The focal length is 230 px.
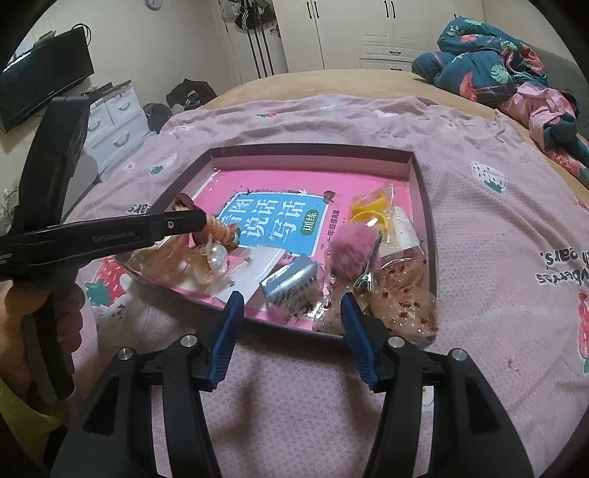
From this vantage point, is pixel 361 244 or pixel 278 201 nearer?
pixel 361 244

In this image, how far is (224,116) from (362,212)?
21.27 inches

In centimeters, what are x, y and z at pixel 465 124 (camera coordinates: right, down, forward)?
(40.0, -27.1, 35.1)

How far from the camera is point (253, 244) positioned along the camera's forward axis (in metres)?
0.222

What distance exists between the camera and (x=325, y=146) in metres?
0.272

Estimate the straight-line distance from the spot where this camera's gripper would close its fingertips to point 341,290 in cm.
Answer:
3.4

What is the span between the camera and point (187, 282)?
0.201 m

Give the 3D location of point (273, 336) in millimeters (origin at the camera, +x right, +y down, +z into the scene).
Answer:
(-14, 70, 156)

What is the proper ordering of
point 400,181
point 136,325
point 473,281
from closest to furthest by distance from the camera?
point 473,281
point 136,325
point 400,181

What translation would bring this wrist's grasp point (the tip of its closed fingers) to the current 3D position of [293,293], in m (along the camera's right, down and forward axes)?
(0.000, -0.001, 0.021)

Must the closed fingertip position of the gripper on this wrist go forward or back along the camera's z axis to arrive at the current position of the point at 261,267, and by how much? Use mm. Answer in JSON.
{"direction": "forward", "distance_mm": 58}

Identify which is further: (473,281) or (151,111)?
(151,111)

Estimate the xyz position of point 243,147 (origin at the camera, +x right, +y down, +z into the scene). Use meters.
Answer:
(-0.072, -0.140, 0.309)

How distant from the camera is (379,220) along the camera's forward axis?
17.7cm

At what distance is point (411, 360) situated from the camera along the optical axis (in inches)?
2.29

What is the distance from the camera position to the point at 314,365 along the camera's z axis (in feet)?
0.450

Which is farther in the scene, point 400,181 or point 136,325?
point 400,181

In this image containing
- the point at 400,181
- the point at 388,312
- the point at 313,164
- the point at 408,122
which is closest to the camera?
the point at 388,312

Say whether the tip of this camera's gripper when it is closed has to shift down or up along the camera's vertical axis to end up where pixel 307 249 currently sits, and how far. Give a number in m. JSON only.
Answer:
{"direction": "up", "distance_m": 0.029}

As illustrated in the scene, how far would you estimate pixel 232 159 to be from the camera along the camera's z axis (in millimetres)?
326

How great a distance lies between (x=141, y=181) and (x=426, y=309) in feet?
1.576

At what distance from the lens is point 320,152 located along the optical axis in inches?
10.98

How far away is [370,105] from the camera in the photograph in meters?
0.432

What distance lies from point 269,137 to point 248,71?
10.356ft

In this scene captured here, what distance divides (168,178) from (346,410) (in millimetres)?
404

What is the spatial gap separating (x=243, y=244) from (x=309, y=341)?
11.9cm

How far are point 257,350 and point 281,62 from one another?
329.4 centimetres
